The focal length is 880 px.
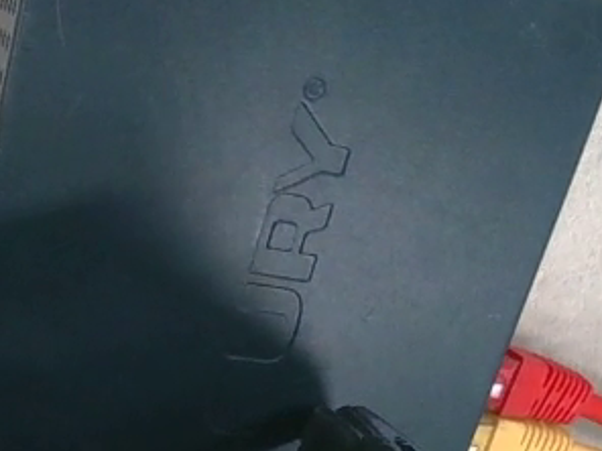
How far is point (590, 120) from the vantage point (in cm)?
16.0

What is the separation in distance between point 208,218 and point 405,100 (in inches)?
1.44

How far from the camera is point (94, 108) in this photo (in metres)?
0.12

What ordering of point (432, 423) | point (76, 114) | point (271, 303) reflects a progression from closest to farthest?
point (76, 114) → point (271, 303) → point (432, 423)

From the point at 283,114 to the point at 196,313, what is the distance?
0.03 m

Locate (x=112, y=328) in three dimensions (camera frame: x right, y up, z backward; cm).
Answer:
(-2.9, -1.6, -13.1)

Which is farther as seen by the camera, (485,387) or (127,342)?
(485,387)

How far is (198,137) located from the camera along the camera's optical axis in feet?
0.42

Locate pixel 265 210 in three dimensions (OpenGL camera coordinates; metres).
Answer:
(-0.006, 0.002, -0.136)

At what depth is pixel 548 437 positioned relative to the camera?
0.19 m

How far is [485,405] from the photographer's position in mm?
171

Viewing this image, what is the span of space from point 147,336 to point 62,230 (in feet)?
0.07

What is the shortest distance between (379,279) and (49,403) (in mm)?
58

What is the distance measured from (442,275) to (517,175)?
2.1cm

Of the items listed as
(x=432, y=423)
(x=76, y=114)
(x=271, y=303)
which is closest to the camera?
(x=76, y=114)

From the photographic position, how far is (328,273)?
5.68 inches

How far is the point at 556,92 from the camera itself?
0.509ft

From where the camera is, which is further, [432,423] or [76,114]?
[432,423]

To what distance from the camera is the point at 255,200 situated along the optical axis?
0.14 metres

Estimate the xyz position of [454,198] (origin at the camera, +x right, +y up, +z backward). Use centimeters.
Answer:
(2.5, 0.4, -15.2)

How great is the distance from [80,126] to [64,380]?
0.130ft

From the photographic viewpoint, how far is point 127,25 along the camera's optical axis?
0.12 meters

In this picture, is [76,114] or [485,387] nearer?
[76,114]
